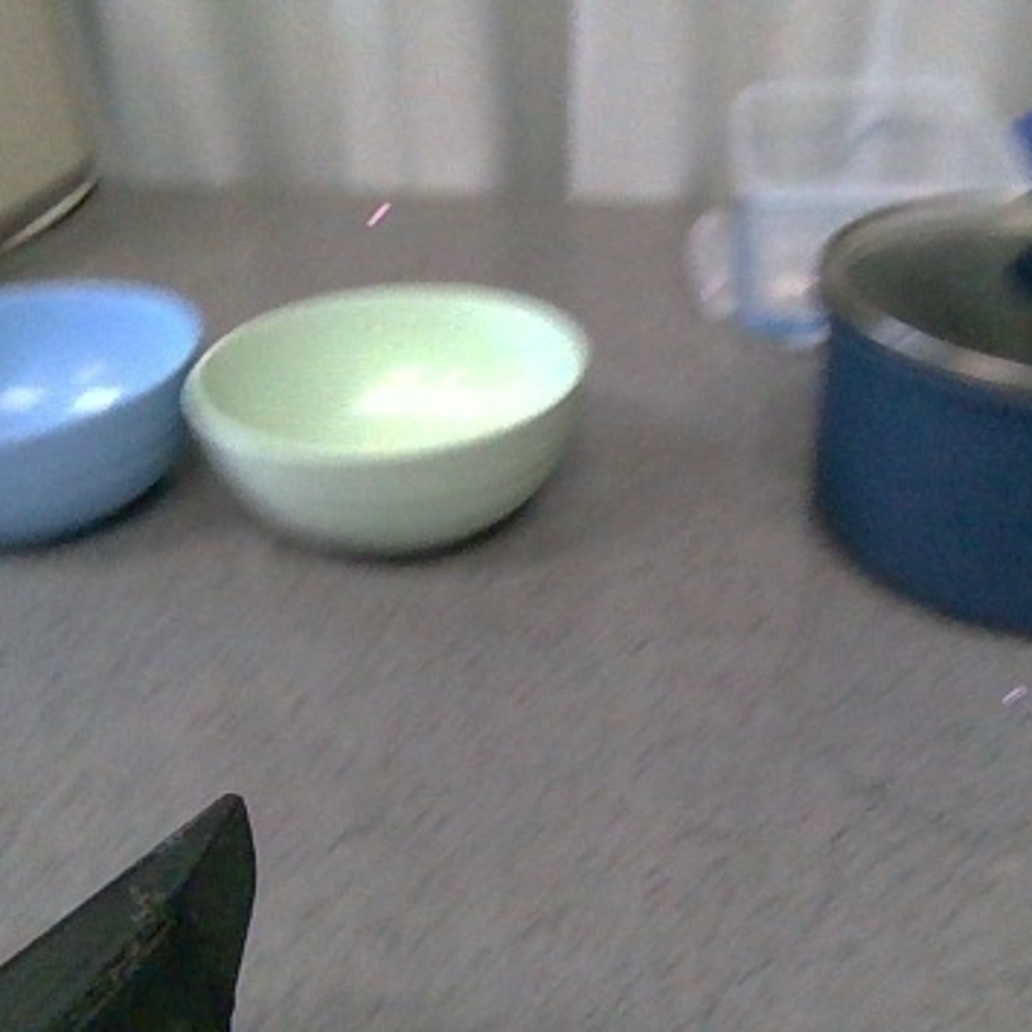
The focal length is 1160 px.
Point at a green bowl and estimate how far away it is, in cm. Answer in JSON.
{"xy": [379, 422], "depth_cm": 45.6}
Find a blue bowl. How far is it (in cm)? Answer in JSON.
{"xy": [47, 431], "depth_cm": 36.3}
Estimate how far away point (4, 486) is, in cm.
36.7
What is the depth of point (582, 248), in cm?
66.1
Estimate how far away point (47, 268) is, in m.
0.647
